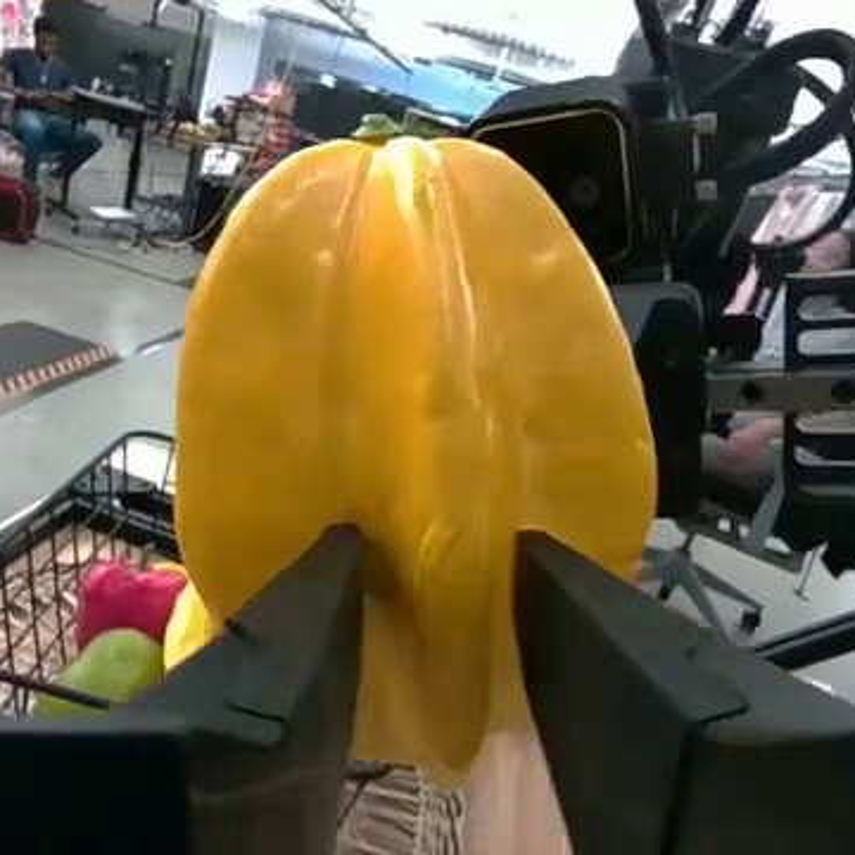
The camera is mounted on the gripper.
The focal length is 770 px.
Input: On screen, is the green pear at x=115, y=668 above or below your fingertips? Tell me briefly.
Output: The green pear at x=115, y=668 appears below the fingertips in the picture.
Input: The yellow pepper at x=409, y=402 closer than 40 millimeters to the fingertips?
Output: Yes
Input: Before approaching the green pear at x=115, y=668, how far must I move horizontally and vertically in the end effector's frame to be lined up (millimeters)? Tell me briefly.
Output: Move 153 millimeters left and 203 millimeters down.
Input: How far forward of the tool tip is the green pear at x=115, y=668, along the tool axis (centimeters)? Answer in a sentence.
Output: Only counting the approach direction, the green pear at x=115, y=668 is forward of the fingertip plane by 24.6 centimeters.
